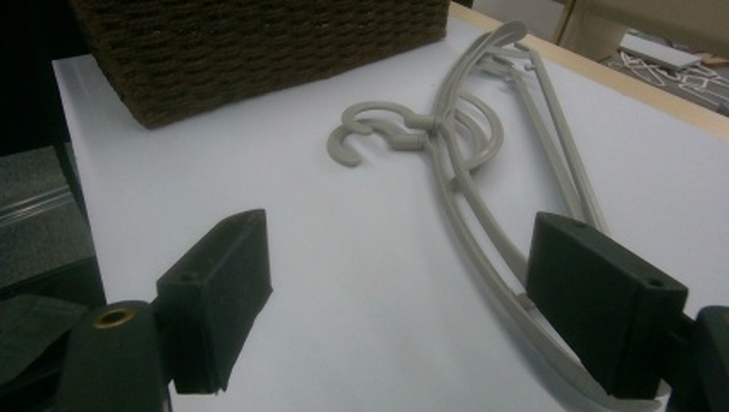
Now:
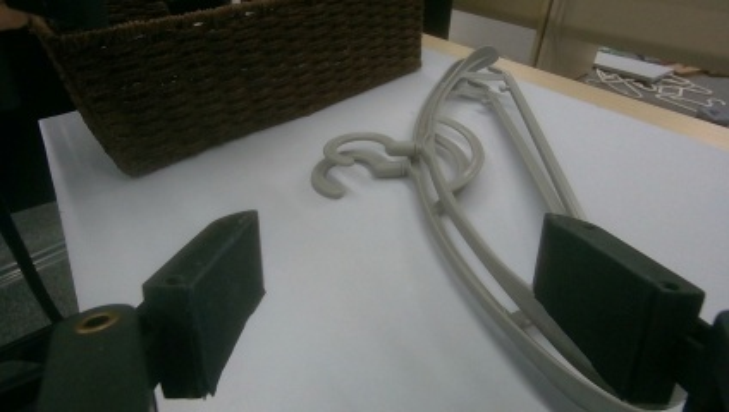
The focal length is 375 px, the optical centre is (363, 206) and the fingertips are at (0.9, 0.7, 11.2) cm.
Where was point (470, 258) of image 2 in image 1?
[481, 239]
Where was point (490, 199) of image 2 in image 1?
[506, 181]
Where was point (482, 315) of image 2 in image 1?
[488, 294]
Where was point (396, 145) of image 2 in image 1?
[415, 117]
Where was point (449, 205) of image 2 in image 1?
[465, 183]
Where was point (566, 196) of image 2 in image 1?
[581, 183]
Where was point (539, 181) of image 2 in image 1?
[555, 165]
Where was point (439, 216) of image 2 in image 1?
[453, 194]
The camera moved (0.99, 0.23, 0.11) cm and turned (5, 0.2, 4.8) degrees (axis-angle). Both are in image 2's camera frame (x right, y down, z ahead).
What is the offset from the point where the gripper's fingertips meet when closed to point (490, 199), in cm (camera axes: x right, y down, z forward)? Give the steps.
Same point in image 1: (506, 181)
Lens distortion: small, but there's too little parallax to triangulate reliably
Depth ≈ 29.8 cm
Right of the camera = (x - centre x) · depth / focal length = (490 - 363) · 29.8 / 375 = 10.1 cm
Down from the camera = (y - centre y) · depth / focal length = (199 - 206) · 29.8 / 375 = -0.6 cm
From the fingertips = (right, down, depth) - fingertips = (10.1, -0.6, 29.8) - (0.9, 0.7, 11.2) = (9.2, -1.3, 18.6) cm
Is that point where the fingertips would close? no
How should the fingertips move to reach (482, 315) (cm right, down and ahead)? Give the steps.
Same point in image 1: (488, 294)
Lens distortion: small
With the camera's turn undone = (488, 294) rotated by (-5, -0.2, -4.8) degrees = (498, 318)
Shift in x = 498 - 482 = 16 px
Pixels from centre = 498 - 363 = 135 px
Depth = (focal length · move right - pixels from centre · move ahead) / shift = (375 · 0.99 - 135 · 0.11) / 16 = (371.25 - 14.85) / 16 = 356.4 / 16 = 22.3 cm
Right of the camera = (x - centre x) · depth / focal length = (482 - 363) · 22.3 / 375 = 7.1 cm
Down from the camera = (y - centre y) · depth / focal length = (315 - 206) · 22.3 / 375 = 6.5 cm
From the fingertips = (right, down, depth) - fingertips = (7.1, 6.5, 22.3) - (0.9, 0.7, 11.2) = (6.2, 5.8, 11.1) cm
Is that point where the fingertips would close? no
